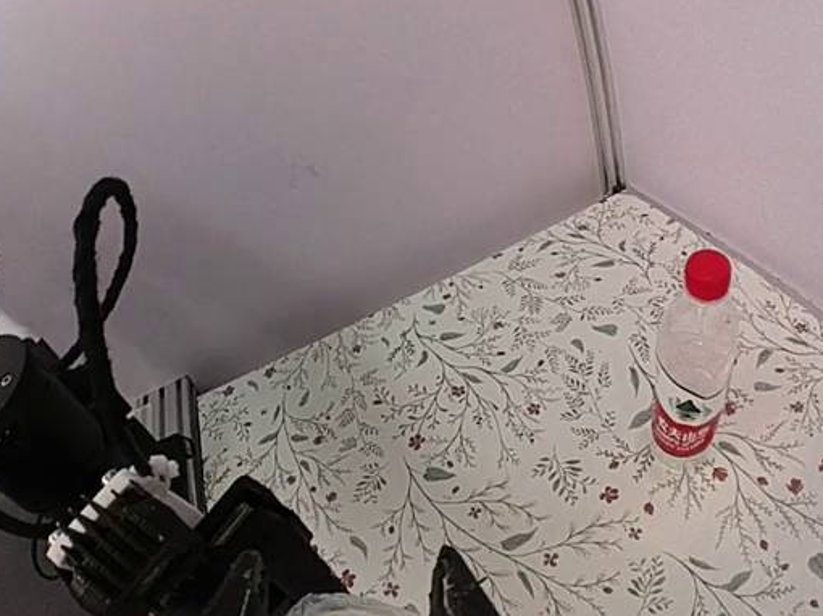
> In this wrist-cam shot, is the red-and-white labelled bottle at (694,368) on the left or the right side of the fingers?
right
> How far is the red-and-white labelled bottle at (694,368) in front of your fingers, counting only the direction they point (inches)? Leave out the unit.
8.4
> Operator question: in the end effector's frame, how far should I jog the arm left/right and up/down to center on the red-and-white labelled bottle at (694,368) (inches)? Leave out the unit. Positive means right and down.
(9.7, 4.0)
